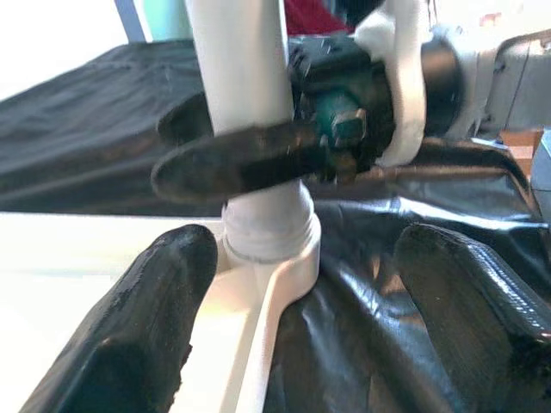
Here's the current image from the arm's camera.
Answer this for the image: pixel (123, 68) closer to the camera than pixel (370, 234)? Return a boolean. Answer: false
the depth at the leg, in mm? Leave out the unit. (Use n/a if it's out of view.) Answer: 136
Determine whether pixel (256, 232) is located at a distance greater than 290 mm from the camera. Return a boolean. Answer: false
